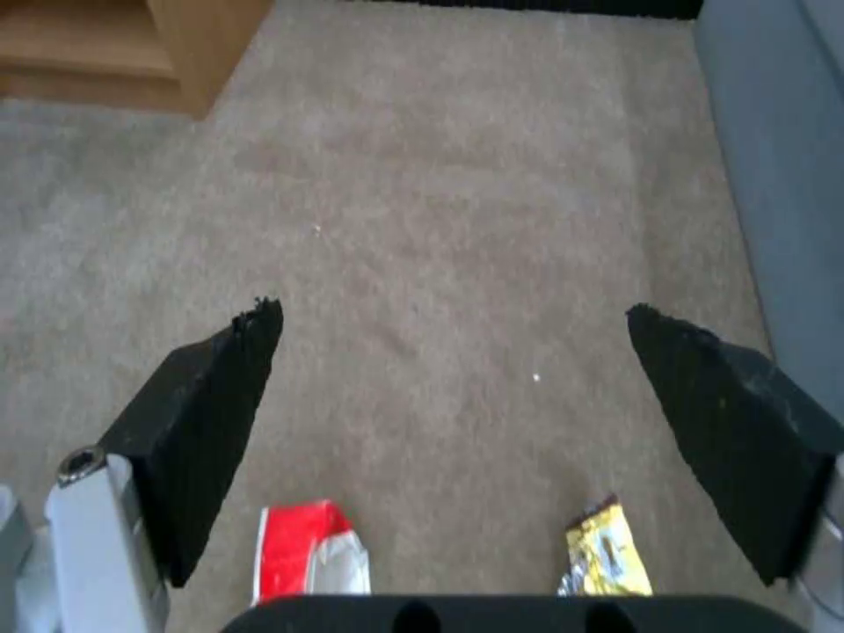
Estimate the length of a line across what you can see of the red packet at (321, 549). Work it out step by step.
Actual size ≈ 9.3 cm
Endpoints: (255, 556), (363, 545)
Apparent size = √((363 - 255)² + (556 - 545)²) = 109 px
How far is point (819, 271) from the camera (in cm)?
38.1
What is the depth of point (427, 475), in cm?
41.9
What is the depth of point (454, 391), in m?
0.458
